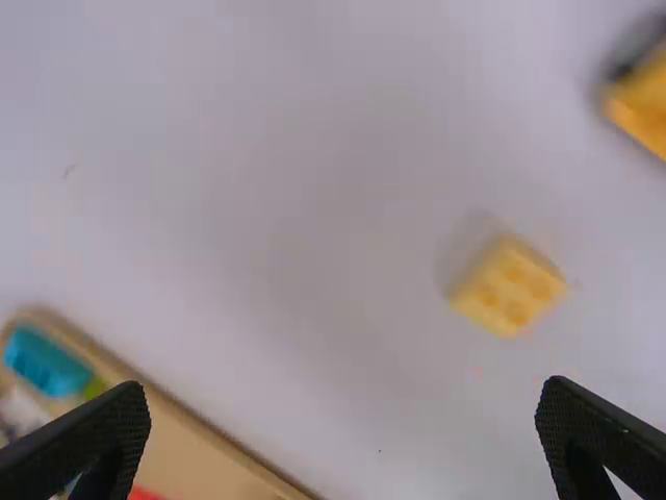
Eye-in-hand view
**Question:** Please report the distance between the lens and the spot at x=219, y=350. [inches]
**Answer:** 10.8 inches

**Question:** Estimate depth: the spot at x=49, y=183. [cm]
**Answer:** 24.6 centimetres

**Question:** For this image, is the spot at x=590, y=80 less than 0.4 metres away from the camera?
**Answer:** yes

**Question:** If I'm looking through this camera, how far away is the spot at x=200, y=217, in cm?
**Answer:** 23.1 centimetres

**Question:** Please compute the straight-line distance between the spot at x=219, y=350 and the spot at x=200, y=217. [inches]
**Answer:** 3.8 inches

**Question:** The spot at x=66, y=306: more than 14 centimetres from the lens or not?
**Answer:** yes

